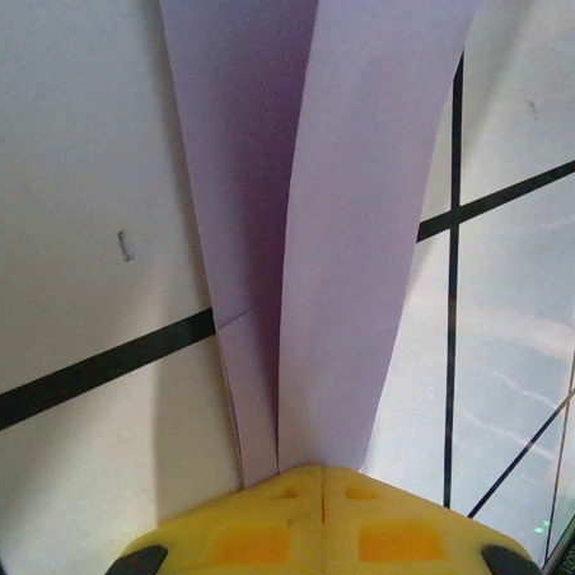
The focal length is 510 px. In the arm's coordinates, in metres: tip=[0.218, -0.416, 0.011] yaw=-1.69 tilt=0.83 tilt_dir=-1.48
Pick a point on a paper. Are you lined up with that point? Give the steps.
Paper: at (349, 229)
Where the gripper would land if lowered straight down: (307, 486)
Gap right in the image ≈ 0.009 m
Gap up in the image ≈ 0.047 m
Image right, in the arm's axes = (cos(yaw), sin(yaw)) = (cos(-1.69), sin(-1.69)) = (-0.119, -0.993)
Image up, in the arm's axes = (-sin(yaw), cos(yaw)) = (0.993, -0.119)
Move = gap right * image right + gap up * image up = 0.009 * (-0.119, -0.993) + 0.047 * (0.993, -0.119) = (0.046, -0.015) m
New position = tip + move = (0.218, -0.416) + (0.046, -0.015) = (0.264, -0.431) m
Length of the move = sqrt(0.046^2 + (-0.015)^2) = 0.048 m
Lined up (within 0.02 m)? 0.048 >= 0.02, so no
